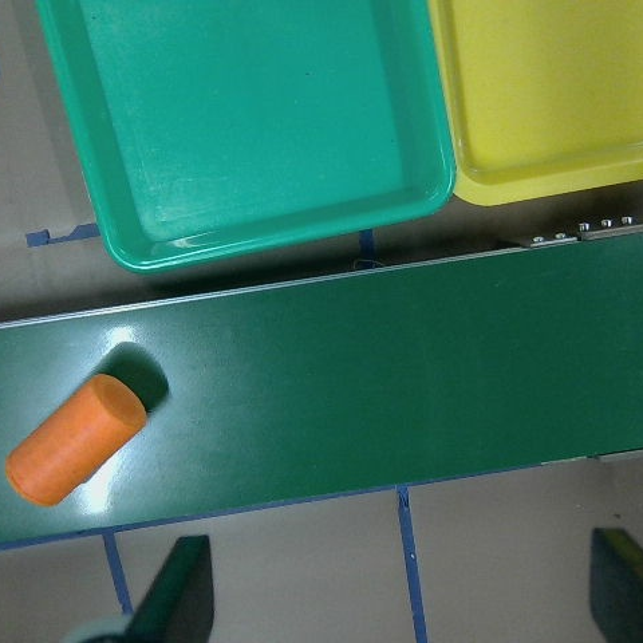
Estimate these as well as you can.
What's the camera's distance to the orange cylinder? (in cm) Format: JSON
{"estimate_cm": 38.7}
How far do I need to slide sideways to line up with the orange cylinder? (in cm) Format: JSON Count right as positive.
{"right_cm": -16.7}
